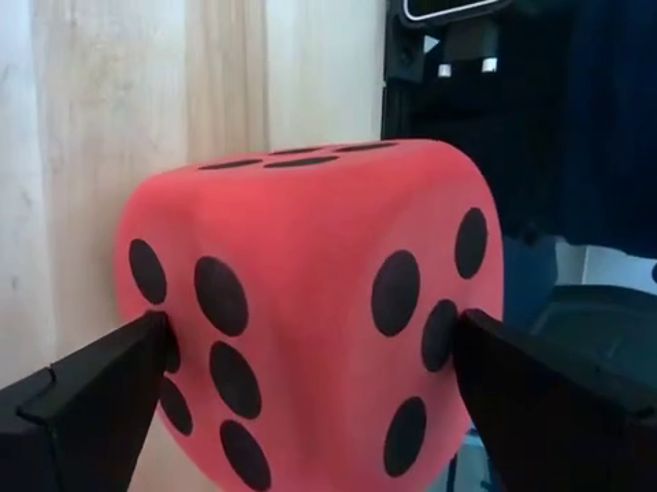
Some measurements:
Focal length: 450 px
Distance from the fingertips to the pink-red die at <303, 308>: 3.7 cm.
